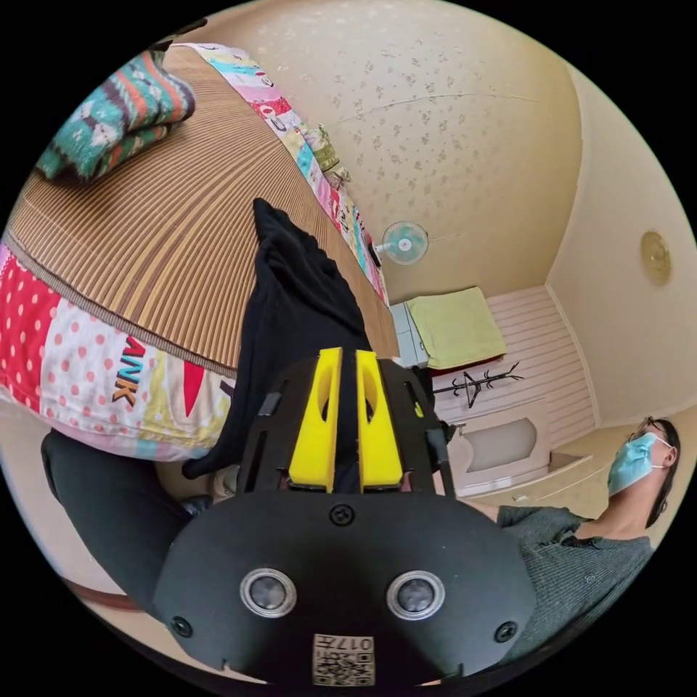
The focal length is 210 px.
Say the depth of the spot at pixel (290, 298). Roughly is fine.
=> 0.4 m.
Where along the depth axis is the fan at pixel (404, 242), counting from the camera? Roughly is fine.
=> 1.3 m.
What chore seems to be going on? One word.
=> Folding
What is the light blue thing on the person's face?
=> It is a face mask.
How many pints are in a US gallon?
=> There are eight pints in a US gallon.
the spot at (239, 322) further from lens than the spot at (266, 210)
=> No.
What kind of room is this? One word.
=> Bedroom
